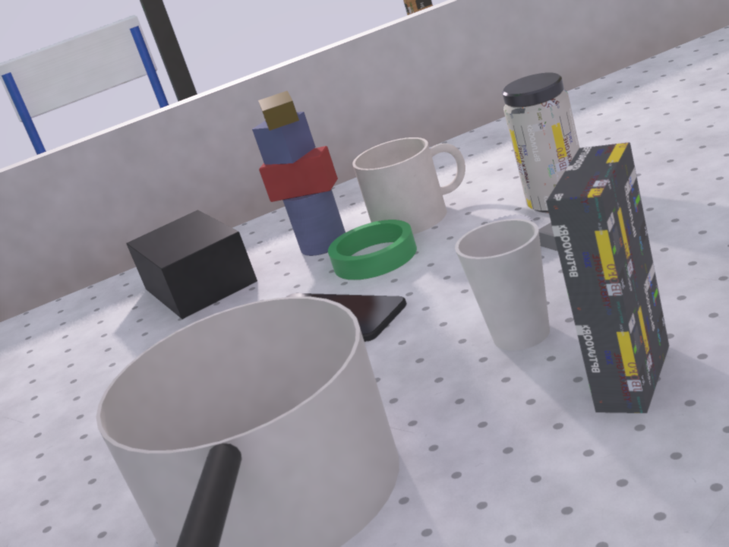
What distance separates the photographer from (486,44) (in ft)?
4.855

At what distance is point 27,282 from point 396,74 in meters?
0.584

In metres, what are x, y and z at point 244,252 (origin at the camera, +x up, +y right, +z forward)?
(0.023, -0.135, 1.146)

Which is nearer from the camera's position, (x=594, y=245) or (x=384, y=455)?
(x=594, y=245)

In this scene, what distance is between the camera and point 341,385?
0.685 meters

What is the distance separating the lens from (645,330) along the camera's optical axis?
0.744 m

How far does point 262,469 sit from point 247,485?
0.050 ft

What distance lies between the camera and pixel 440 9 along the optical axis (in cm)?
144.0

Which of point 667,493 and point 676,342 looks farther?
point 676,342

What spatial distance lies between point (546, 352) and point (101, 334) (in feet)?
1.791

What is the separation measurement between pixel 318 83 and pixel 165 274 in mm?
434

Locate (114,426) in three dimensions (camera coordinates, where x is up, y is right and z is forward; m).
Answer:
(-0.113, -0.185, 0.754)

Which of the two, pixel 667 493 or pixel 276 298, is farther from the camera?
pixel 276 298

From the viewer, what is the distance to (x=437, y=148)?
1166 mm

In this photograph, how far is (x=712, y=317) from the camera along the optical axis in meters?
0.826

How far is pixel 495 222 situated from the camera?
87.9 centimetres

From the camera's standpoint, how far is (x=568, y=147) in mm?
1064
